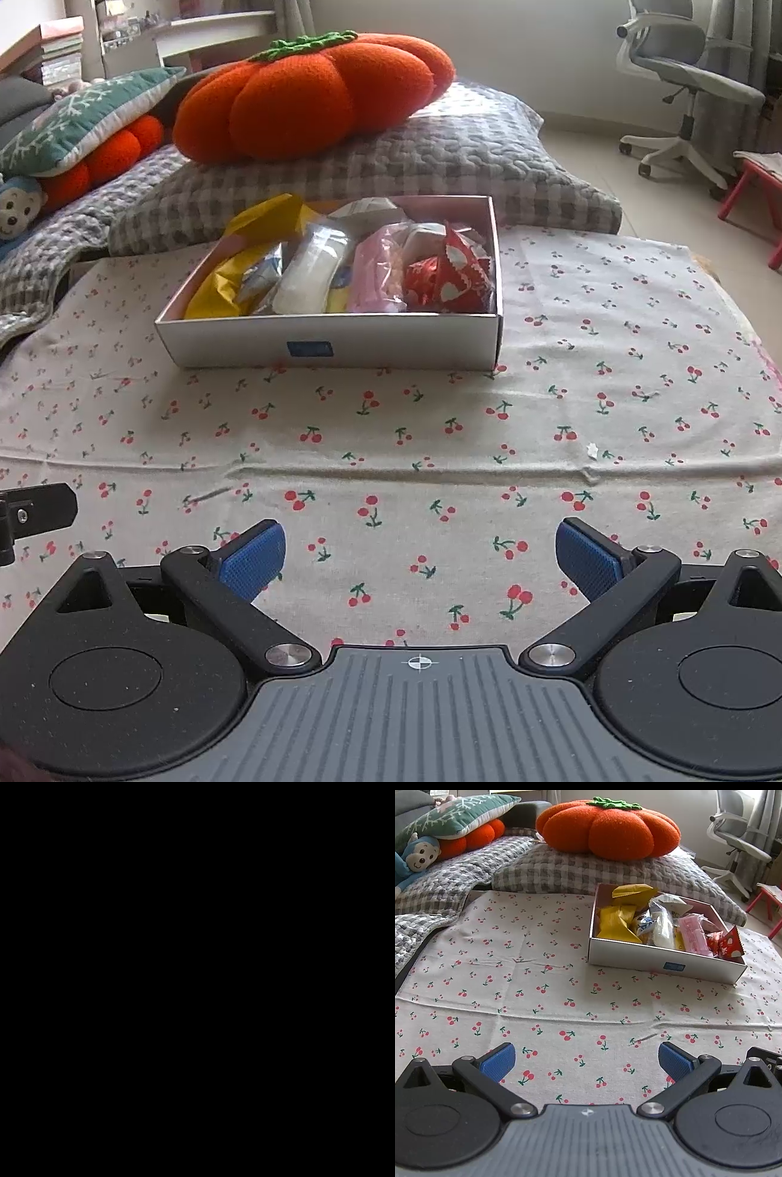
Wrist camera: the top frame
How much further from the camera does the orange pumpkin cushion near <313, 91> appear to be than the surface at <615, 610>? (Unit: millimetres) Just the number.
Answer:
328
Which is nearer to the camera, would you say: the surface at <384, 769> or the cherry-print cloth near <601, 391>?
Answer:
surface at <384, 769>
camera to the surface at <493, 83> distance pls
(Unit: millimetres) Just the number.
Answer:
1783
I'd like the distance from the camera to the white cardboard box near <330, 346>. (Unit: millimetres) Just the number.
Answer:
300
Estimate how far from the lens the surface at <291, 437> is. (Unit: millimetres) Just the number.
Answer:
275
